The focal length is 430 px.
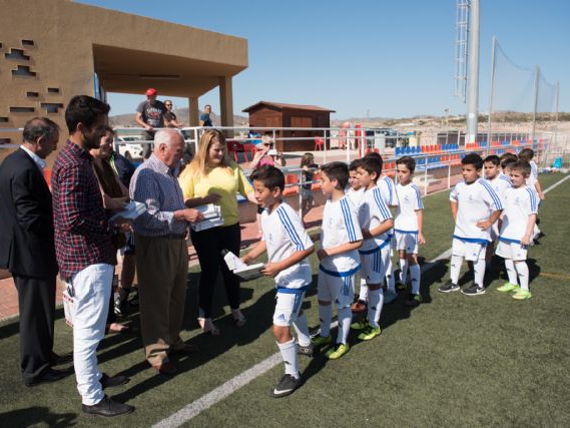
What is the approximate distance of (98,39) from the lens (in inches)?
422

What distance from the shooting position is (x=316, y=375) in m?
3.25

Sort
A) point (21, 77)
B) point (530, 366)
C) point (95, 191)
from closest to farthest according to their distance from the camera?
point (95, 191) < point (530, 366) < point (21, 77)

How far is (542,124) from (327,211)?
2743 inches

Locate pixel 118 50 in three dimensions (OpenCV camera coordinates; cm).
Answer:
(-462, -453, 1185)

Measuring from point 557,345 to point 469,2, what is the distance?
20.8 meters

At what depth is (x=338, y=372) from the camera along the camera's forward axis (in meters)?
3.28

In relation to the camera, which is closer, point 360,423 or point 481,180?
point 360,423

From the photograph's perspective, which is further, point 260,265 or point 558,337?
point 558,337

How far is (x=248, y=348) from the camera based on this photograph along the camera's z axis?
370 cm

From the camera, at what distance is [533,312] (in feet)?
14.3

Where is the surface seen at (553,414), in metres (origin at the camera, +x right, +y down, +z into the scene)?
(1.68, 1.26, 2.75)

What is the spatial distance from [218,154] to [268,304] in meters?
1.84

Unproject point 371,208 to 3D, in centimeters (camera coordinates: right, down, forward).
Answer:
(78, -5, 395)

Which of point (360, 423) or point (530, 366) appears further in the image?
point (530, 366)

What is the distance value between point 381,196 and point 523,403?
6.24 feet

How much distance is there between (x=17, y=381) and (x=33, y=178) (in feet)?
5.22

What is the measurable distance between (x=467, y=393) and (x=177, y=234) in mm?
2344

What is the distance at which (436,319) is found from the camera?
13.8 feet

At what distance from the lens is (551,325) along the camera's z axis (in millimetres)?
4056

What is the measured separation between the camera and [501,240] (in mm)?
4960

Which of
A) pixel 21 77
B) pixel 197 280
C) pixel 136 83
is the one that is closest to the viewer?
pixel 197 280

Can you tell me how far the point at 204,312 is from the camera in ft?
13.1
